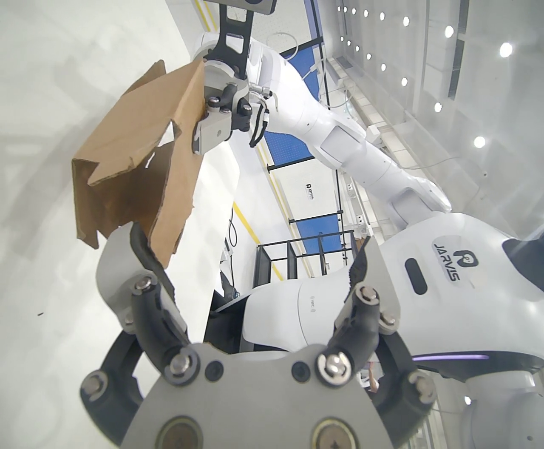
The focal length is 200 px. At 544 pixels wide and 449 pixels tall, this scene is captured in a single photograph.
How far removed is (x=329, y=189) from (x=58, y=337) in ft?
12.90

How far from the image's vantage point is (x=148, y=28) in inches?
14.43

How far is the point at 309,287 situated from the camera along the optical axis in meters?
0.53

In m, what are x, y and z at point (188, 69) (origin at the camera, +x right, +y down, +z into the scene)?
(-0.050, -0.112, 0.138)

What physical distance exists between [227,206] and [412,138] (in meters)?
5.76

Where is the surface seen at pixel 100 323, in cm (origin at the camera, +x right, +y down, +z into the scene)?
(-17.9, 10.7, 21.7)

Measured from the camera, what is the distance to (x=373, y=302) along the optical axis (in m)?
0.08

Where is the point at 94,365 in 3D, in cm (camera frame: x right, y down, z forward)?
(-17.6, 14.6, 20.2)

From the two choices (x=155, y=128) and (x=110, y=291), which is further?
(x=155, y=128)

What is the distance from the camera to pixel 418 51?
3619 mm

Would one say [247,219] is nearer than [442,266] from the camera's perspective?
No

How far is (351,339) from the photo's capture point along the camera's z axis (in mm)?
69

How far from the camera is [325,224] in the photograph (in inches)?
158.69

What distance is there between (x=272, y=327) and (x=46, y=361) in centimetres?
44.4

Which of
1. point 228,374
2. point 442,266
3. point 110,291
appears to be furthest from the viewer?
point 442,266

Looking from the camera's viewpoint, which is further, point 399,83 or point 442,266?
point 399,83

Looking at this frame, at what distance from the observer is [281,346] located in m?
0.49

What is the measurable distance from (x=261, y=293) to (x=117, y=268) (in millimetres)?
570

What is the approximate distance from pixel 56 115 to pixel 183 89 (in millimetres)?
201

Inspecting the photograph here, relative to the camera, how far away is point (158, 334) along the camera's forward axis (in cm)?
6.8

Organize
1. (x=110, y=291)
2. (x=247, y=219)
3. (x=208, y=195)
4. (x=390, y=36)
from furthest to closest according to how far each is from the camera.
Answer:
(x=390, y=36)
(x=247, y=219)
(x=208, y=195)
(x=110, y=291)

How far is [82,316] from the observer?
20.1cm

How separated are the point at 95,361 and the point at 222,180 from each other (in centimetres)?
50.3
